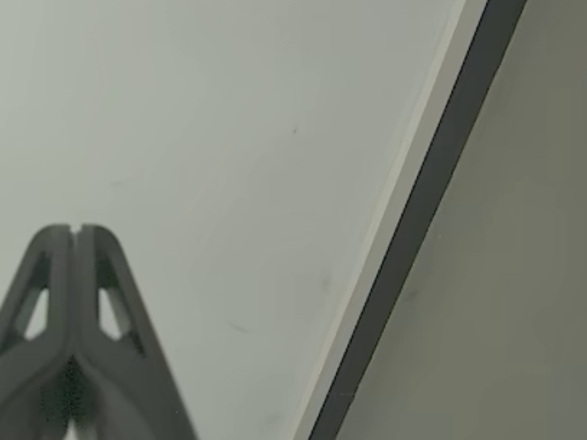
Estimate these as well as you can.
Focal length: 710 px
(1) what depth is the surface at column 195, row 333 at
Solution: roughly 0.904 metres
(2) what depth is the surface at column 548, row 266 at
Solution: roughly 0.742 metres
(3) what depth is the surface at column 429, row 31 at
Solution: roughly 0.762 metres
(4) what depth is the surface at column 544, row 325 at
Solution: roughly 0.743 metres
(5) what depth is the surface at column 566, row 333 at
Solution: roughly 0.718 metres
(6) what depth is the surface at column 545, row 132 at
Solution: roughly 0.751 metres
